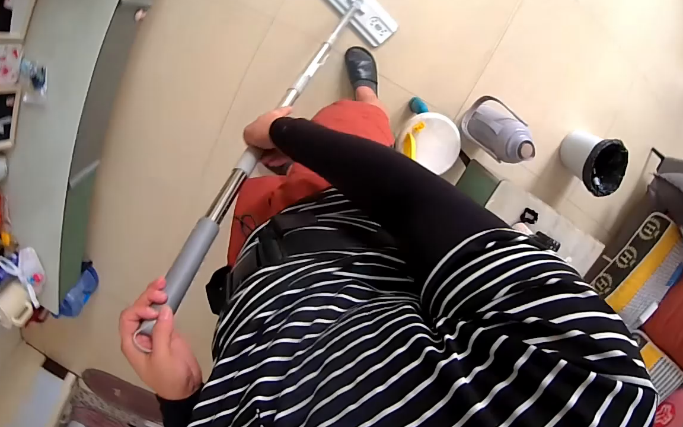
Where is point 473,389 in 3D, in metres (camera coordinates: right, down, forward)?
(0.072, 0.098, 0.174)

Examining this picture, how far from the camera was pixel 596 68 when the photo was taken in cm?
123.2

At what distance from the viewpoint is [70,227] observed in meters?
1.068

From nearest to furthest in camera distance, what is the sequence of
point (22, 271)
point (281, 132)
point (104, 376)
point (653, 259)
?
point (281, 132) → point (22, 271) → point (653, 259) → point (104, 376)

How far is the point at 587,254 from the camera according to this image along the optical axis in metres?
1.176

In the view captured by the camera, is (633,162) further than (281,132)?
Yes

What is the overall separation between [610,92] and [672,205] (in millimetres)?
616

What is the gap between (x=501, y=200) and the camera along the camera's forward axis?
1012mm

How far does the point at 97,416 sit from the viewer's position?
2.007 m

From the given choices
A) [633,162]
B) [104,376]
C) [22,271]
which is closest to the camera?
[22,271]

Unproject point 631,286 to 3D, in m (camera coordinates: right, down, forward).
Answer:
(1.365, 0.375, 1.294)

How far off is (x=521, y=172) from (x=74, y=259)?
1.907m

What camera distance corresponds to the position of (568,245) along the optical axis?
1.167 metres

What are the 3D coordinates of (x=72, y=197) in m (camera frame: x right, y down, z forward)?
(-0.930, -0.035, 1.011)

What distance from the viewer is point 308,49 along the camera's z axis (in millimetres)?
1153

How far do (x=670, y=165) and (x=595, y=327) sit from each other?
188.1 cm

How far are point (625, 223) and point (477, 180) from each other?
3.472 feet

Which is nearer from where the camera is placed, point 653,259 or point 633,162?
point 653,259

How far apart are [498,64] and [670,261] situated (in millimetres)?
1273

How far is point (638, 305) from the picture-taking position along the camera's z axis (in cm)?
132.6

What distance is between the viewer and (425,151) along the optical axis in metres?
1.157

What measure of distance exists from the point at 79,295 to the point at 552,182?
7.346ft

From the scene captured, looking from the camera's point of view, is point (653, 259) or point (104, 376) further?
point (104, 376)
